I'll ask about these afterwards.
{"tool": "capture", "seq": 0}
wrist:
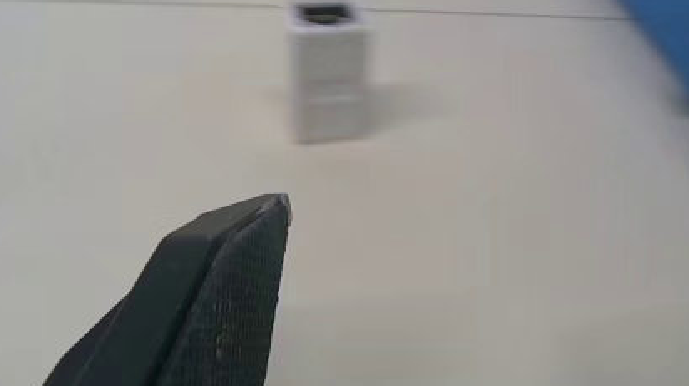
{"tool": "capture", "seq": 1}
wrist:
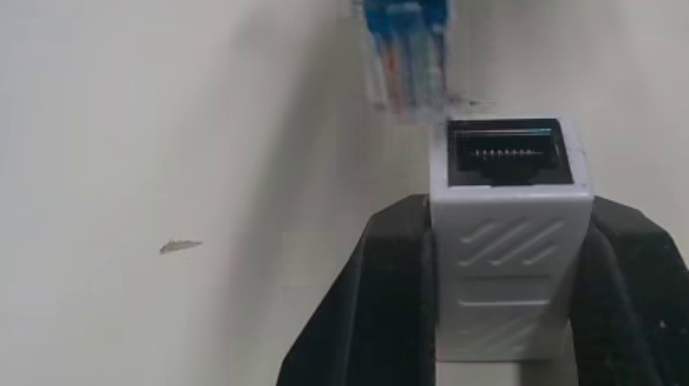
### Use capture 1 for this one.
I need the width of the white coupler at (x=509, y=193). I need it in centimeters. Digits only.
2

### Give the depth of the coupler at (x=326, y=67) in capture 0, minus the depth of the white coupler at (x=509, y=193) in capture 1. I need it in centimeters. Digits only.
9

